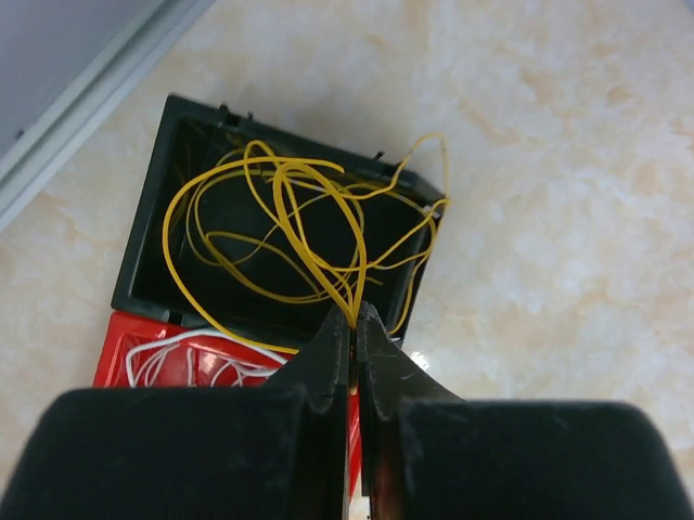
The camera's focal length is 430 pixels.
**Question:** Of the spot at pixel (24, 472) and the spot at pixel (519, 222), which one is farther from the camera?
**Answer:** The spot at pixel (519, 222).

**Question:** depth check: the spot at pixel (457, 242) vs the spot at pixel (398, 191), which is farther
**Answer:** The spot at pixel (457, 242).

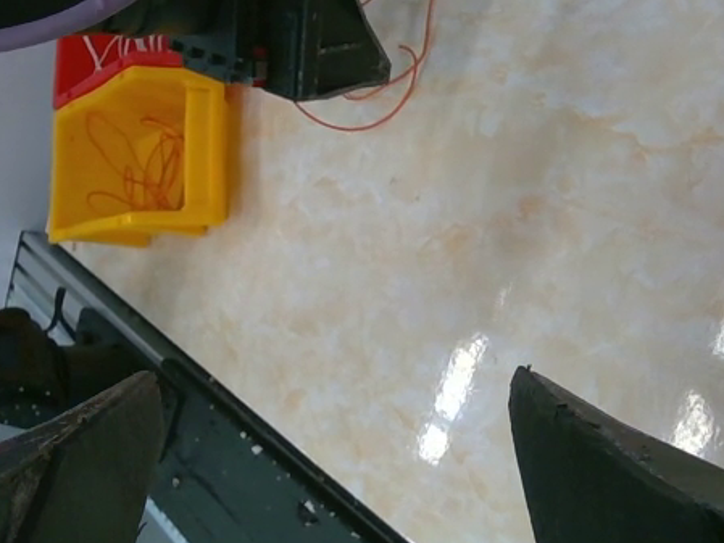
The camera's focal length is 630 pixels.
**Question:** Of the spot at pixel (295, 176) and the spot at pixel (695, 197), which one is farther from the camera?
**Answer:** The spot at pixel (295, 176).

**Question:** depth check: the spot at pixel (7, 472) vs the spot at pixel (347, 360), which is farther
**Answer:** The spot at pixel (347, 360).

